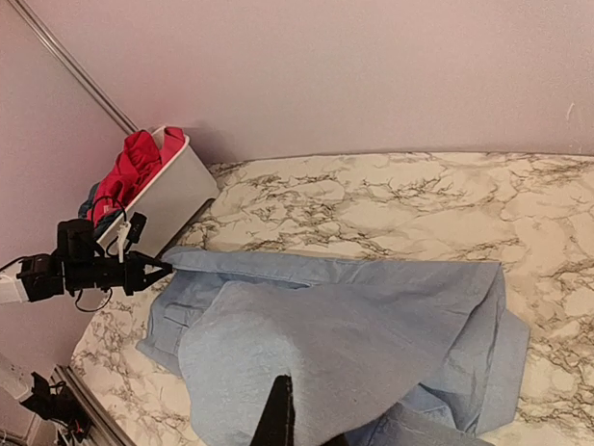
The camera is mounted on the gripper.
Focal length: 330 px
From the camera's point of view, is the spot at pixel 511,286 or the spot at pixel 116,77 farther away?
Comparing the spot at pixel 116,77 with the spot at pixel 511,286, the object at greater depth is the spot at pixel 116,77.
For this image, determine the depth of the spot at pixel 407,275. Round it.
The spot at pixel 407,275 lies at roughly 46cm from the camera.
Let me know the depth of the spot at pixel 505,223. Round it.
The spot at pixel 505,223 lies at roughly 43cm from the camera.
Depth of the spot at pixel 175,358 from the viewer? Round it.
Along the camera's viewing axis, the spot at pixel 175,358 is 56cm out.
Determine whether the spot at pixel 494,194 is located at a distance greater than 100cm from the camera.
Nope
